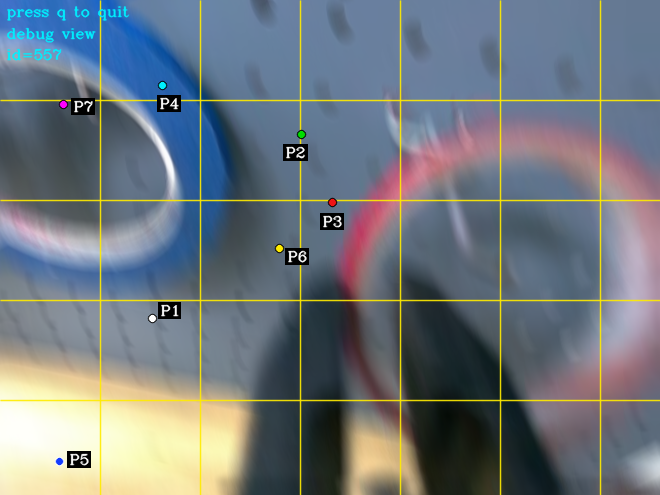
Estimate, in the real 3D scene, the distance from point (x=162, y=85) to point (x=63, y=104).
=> 5.2 cm
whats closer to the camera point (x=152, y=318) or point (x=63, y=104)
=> point (x=63, y=104)
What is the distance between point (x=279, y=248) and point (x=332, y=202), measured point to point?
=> 3.5 cm
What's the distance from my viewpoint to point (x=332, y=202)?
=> 16.7 cm
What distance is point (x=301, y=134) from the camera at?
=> 15.0 cm
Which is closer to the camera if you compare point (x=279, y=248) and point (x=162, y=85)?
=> point (x=162, y=85)
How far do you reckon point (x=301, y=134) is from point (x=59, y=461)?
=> 24.2 cm
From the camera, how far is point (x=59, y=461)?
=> 23.9 cm
